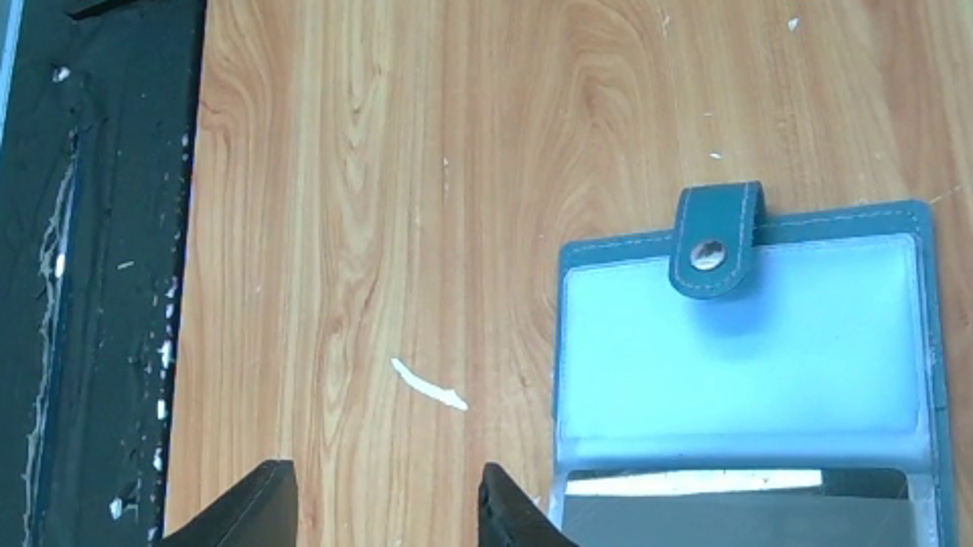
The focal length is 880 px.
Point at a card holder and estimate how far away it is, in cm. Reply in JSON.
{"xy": [753, 444], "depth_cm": 23.2}
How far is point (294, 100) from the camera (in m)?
0.356
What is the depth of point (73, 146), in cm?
40.4
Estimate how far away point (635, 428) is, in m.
0.247
